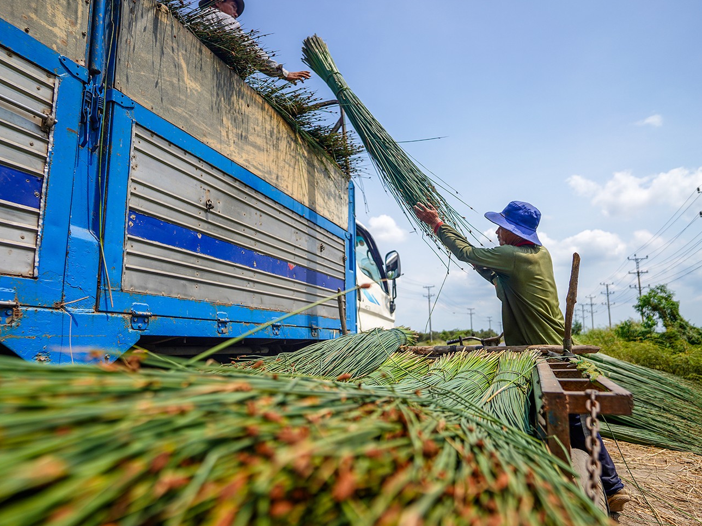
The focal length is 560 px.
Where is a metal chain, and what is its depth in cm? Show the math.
Pixel: (593, 442)
Endpoints: (591, 385), (594, 503)
Span in pixels = sqrt((594 - 591)^2 + (503 - 385)^2) = 118 px
Physical span: about 50.3 cm
Distance = focal length * physical span / span in pixels = 560 * 50.3 / 118 = 238.7 cm
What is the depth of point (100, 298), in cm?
346.5
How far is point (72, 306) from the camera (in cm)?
329.8
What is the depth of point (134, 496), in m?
1.575
